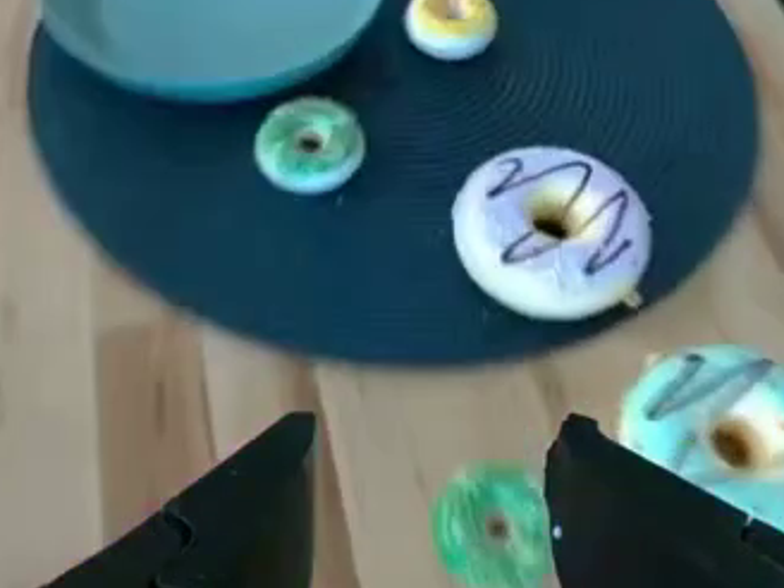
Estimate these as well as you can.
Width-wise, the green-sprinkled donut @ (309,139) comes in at 52 mm.
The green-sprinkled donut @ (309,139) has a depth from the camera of 373 mm.
